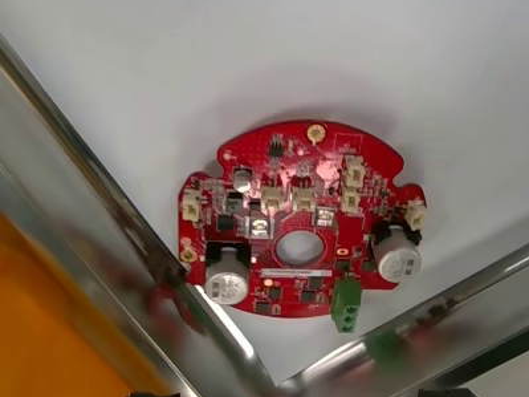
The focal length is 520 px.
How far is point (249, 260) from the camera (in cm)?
19.4
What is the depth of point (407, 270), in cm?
18.8
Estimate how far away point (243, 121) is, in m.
0.187
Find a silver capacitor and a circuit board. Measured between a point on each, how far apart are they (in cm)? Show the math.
Silver capacitor: at (228, 280), depth ≈ 18.4 cm
Circuit board: at (338, 186), depth ≈ 18.5 cm
Offset in the image plane ≈ 5.1 cm
Depth offset = 18.5 - 18.4 = 0.1 cm
Total distance = √(offset in the image plane² + depth offset²) = √(5.1² + 0.1²) = 5.1 cm
